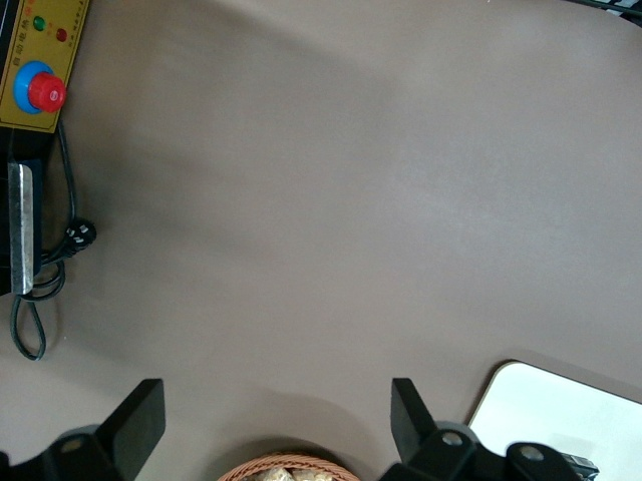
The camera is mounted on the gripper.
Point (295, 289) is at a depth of 0.532 meters.
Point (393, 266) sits 0.523 meters from the camera.
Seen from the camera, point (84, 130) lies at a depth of 0.503 meters.
